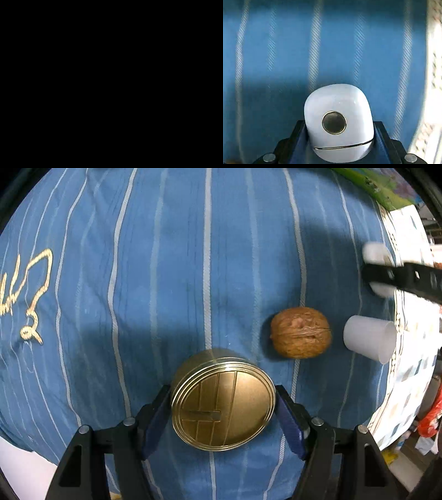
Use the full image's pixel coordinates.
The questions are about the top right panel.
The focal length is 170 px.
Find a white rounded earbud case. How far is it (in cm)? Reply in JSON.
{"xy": [339, 129], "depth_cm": 9.3}
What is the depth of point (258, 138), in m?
0.123
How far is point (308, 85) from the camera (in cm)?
11.6
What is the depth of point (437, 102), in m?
0.110
